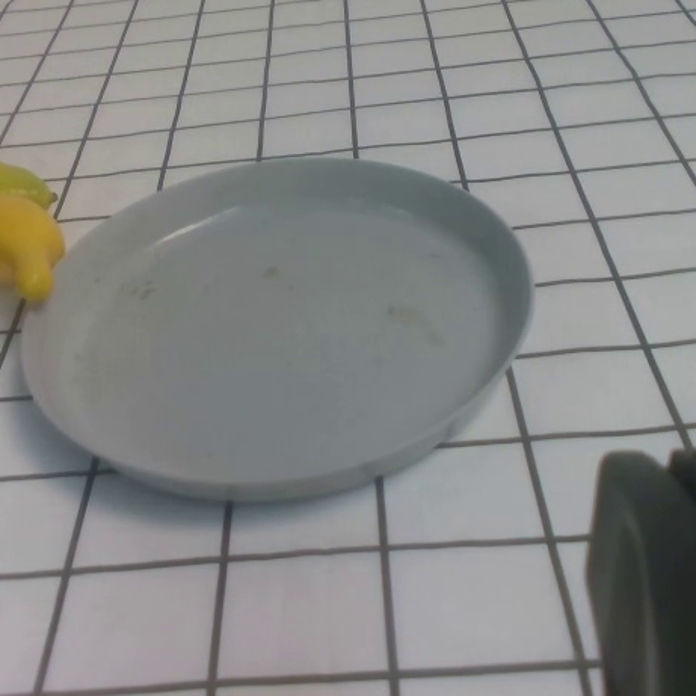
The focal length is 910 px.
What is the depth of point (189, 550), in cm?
28.5
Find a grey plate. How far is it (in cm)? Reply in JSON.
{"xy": [277, 326], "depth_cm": 35.7}
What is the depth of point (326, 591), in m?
0.268
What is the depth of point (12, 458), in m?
0.325
